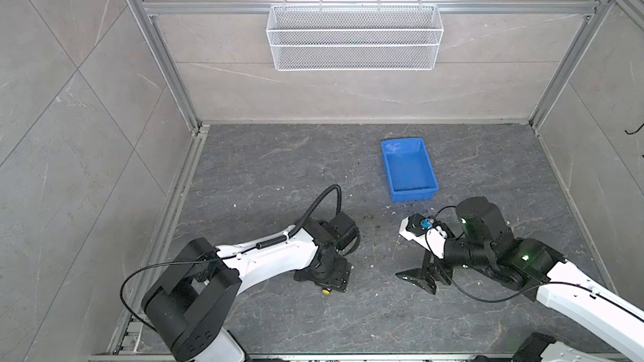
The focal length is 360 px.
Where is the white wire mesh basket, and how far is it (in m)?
(407, 40), 0.905 m
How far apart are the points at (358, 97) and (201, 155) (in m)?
0.544
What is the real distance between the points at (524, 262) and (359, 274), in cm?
45.0
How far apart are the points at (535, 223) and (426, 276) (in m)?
0.511
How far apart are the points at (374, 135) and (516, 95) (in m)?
0.492
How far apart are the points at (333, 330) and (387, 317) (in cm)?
12.9
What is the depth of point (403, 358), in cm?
78.4
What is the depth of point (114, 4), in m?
0.863
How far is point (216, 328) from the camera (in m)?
0.473
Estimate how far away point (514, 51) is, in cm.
106.9
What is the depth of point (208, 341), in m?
0.478
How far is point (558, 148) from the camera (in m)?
1.187
